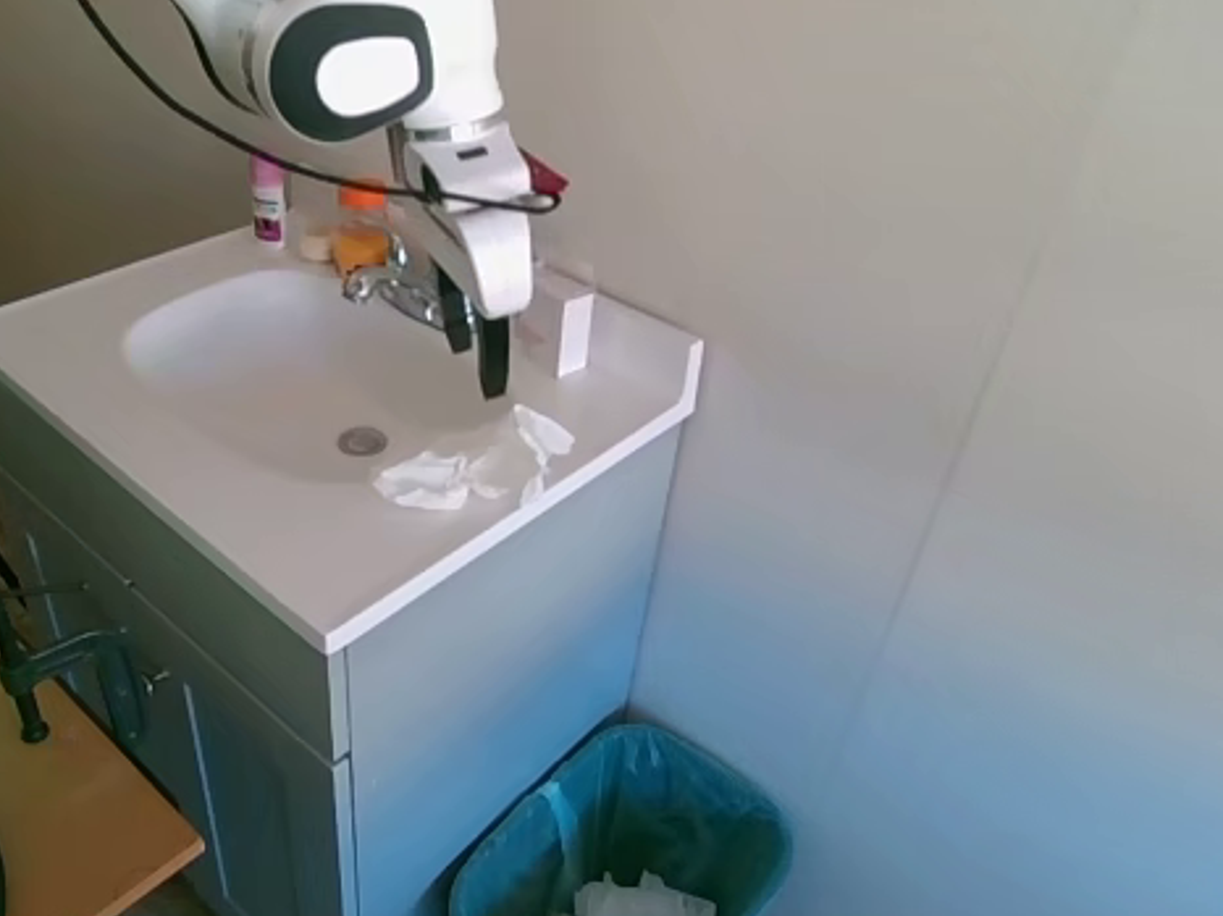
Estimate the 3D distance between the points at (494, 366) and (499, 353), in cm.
1.2
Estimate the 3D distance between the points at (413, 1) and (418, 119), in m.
0.078
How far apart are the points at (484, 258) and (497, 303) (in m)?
0.034
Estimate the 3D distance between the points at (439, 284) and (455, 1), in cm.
24.8
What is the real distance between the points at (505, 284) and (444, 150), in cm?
10.1
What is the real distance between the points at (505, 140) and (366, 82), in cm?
11.7
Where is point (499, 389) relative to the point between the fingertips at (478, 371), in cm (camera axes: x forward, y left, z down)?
-4.1, -1.6, 1.8
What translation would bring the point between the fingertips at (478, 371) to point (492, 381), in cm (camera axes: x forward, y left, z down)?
-5.0, -1.0, 1.2
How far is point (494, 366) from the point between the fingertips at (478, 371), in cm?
6.0
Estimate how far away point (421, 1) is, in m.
0.662
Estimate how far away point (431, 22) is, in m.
0.670
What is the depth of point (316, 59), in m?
0.632
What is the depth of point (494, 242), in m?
0.704
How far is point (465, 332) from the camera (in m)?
0.888
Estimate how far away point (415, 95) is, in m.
0.671
